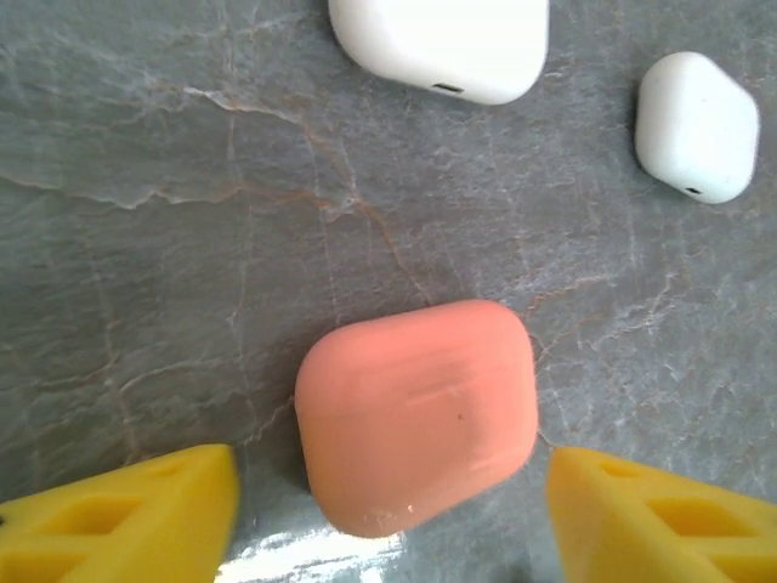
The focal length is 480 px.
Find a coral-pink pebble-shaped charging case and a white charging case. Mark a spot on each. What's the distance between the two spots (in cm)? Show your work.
Coral-pink pebble-shaped charging case: pixel (417, 401), depth ≈ 9.6 cm
White charging case: pixel (478, 51), depth ≈ 10.9 cm
Difference across the image ≈ 7.9 cm
Depth difference = 10.9 − 9.6 = 1.3 cm
Straight-line distance = √(difference across the image² + depth difference²) = √(7.9² + 1.3²) = 8.0 cm
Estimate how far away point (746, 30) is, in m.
0.223
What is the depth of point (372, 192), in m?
0.114
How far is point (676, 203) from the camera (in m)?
0.188
